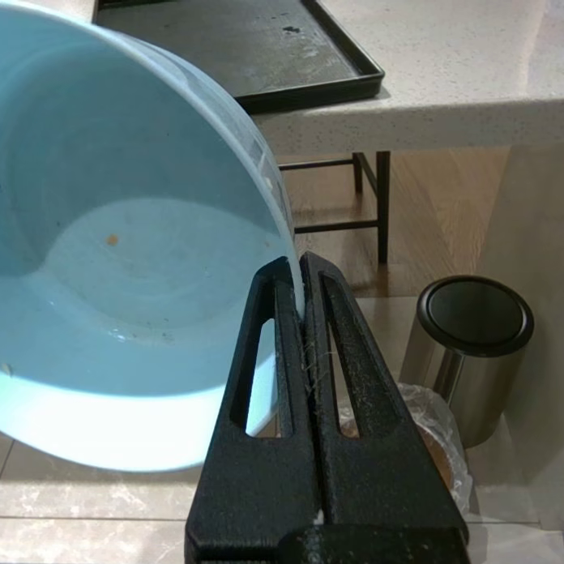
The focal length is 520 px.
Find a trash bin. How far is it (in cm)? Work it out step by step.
Position in the image: (474, 318)
Edge pixels: (409, 337), (513, 376)
Size in the image = sqrt((513 - 409)^2 + (376 - 337)^2) = 111 px
Physical size: about 19.6 cm
Depth = focal length * physical size / size in the image = 520 * 19.6 / 111 = 91.8 cm
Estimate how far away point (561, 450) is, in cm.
90.6
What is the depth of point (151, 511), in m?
1.05
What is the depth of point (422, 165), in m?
1.95
